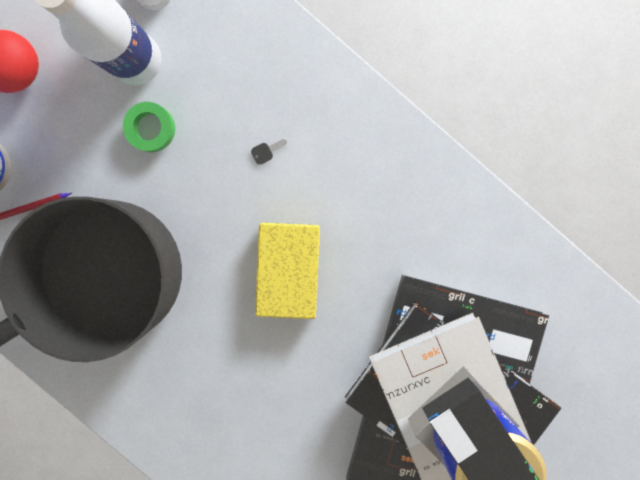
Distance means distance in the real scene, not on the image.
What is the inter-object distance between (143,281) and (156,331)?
0.200 feet

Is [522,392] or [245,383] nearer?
[522,392]

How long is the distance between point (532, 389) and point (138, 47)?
0.555m

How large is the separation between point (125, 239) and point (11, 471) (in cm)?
123.1

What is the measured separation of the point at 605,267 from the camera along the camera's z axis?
5.292ft

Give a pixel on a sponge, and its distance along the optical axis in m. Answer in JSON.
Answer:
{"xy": [287, 270], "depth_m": 0.706}

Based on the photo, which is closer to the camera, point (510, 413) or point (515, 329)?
point (510, 413)

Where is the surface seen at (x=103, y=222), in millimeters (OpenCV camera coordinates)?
(-251, -20, 730)

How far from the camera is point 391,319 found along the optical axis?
2.373 ft

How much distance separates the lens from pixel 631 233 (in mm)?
1609

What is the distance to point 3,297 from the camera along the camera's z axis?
0.644 m

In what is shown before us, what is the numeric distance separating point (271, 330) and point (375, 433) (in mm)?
168

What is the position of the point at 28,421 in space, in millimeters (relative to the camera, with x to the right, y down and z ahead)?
(-754, 470, 1632)

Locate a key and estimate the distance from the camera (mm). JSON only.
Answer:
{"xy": [265, 151], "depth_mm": 727}

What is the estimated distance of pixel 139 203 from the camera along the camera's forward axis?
733 mm

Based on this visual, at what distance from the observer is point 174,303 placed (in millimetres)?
738

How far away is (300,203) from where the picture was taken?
28.86 inches

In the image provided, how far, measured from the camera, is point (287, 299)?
0.707 m
